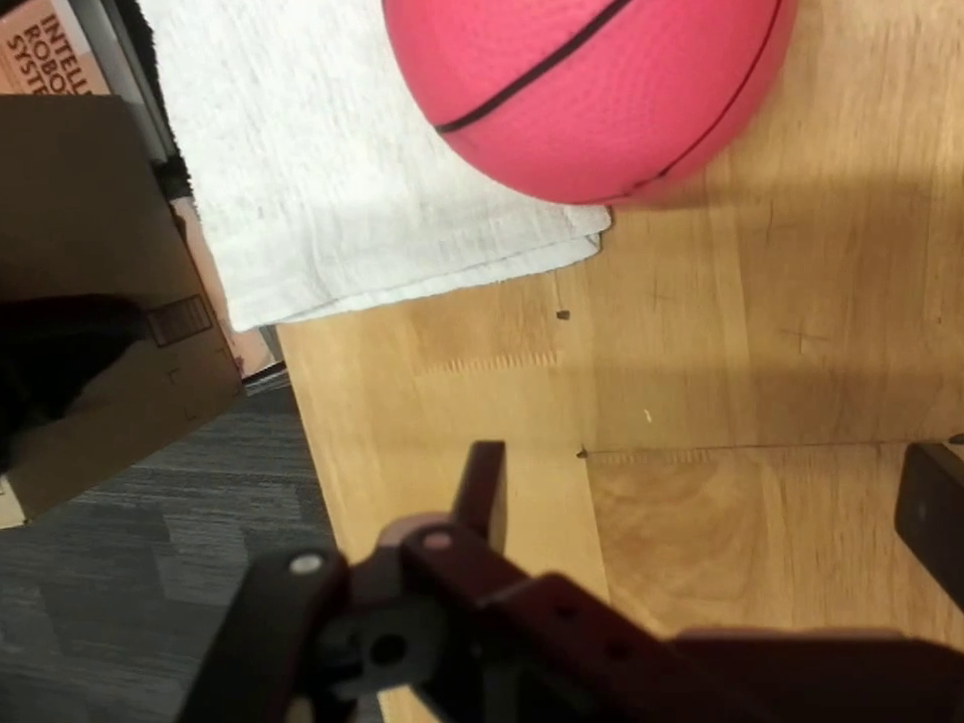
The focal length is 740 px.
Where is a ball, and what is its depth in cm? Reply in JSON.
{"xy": [587, 96], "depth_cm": 17.6}
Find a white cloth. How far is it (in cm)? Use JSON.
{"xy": [355, 222], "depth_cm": 32.2}
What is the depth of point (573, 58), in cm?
17.0
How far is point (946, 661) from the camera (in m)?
0.092
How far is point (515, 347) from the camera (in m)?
0.328
